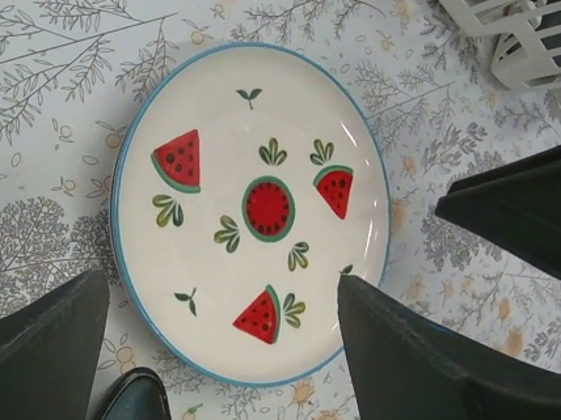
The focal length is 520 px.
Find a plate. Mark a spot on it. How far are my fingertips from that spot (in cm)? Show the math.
Where the fingertips would meet: at (220, 286), depth ≈ 14.9 cm
Plate: at (249, 196), depth ≈ 31.5 cm
Forward = object depth - fingertip depth = 31.5 - 14.9 = 16.6 cm
Right of the fingertips ≈ 1.6 cm
Down from the fingertips ≈ -3.5 cm
Distance = √(forward² + right² + down²) = √(16.6² + 1.6² + (-3.5)²) = 17.0 cm
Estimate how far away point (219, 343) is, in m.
0.296
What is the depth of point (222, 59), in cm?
29.6
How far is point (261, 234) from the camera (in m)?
0.320
